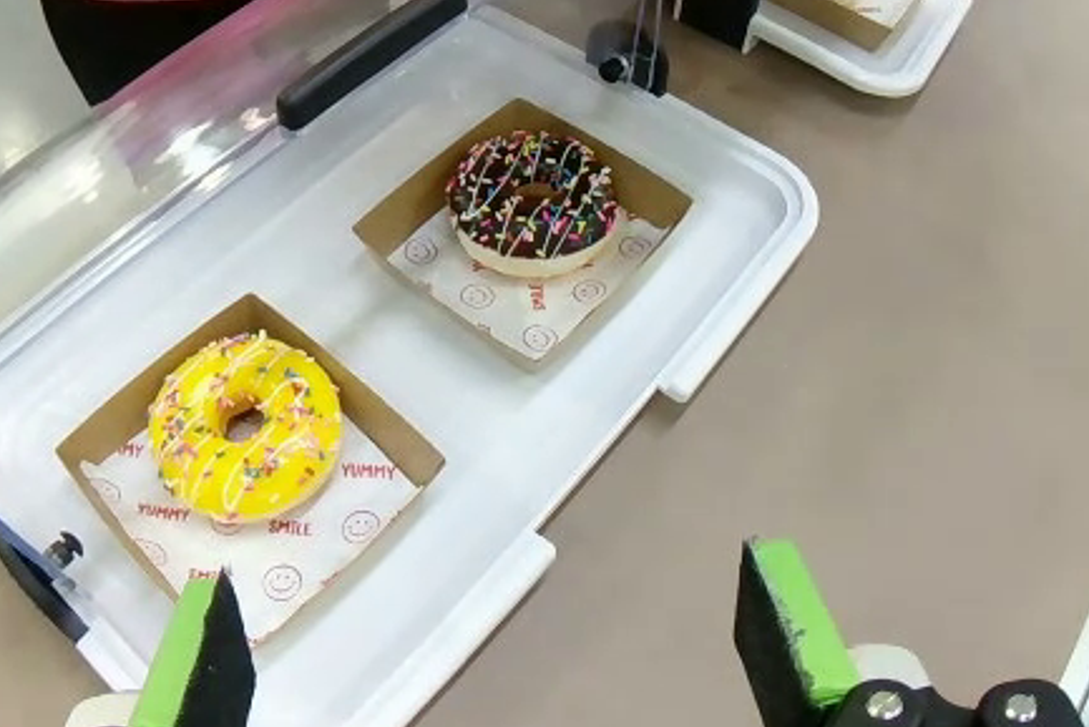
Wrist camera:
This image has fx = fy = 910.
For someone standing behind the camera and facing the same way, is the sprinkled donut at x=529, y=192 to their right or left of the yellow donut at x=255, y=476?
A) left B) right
B)
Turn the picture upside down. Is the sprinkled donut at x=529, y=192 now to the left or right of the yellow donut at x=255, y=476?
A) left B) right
A)
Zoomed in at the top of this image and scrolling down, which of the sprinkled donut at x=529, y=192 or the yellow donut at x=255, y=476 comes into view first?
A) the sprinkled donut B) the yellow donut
A)
